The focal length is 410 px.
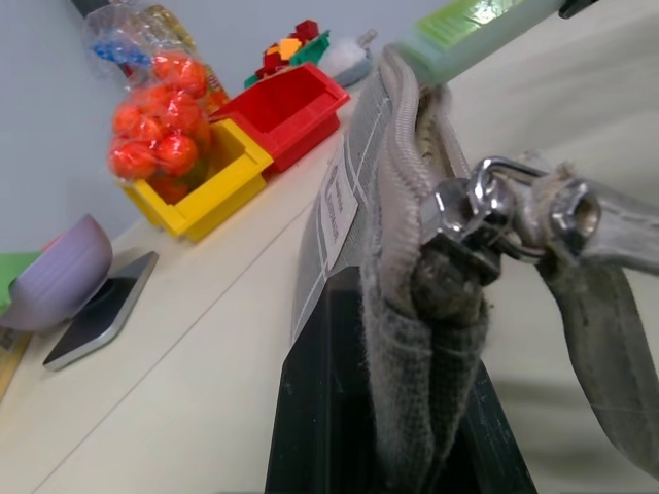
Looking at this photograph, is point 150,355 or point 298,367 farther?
point 150,355

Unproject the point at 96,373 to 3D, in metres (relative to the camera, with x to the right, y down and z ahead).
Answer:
(-0.165, 0.089, 0.288)

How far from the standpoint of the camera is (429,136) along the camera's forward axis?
3.46 inches

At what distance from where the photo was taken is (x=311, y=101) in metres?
0.482

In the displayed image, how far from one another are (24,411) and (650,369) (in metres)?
0.378

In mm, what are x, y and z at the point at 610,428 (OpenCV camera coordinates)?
(48, 30, 67)

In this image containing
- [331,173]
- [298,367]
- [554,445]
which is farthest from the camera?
[331,173]

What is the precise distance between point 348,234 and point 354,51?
0.562m

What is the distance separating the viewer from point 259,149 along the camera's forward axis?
1.334ft

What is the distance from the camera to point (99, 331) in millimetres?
318

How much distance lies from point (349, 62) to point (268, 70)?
0.148 m

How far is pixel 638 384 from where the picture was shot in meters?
0.063

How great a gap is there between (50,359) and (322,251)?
302 millimetres

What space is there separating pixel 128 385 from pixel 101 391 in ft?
0.086

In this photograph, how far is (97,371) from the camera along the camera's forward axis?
29.0 cm

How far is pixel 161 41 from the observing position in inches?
16.70

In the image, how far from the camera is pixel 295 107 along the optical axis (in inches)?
20.18

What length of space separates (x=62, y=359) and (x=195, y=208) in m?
0.164

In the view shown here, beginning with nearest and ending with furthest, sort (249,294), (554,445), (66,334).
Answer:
(554,445)
(249,294)
(66,334)

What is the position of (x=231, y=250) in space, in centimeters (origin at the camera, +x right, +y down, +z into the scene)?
(-8.1, 0.1, 34.1)

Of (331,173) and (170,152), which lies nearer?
(331,173)

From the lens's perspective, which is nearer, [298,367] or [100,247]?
[298,367]

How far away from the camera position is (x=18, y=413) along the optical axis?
301 millimetres
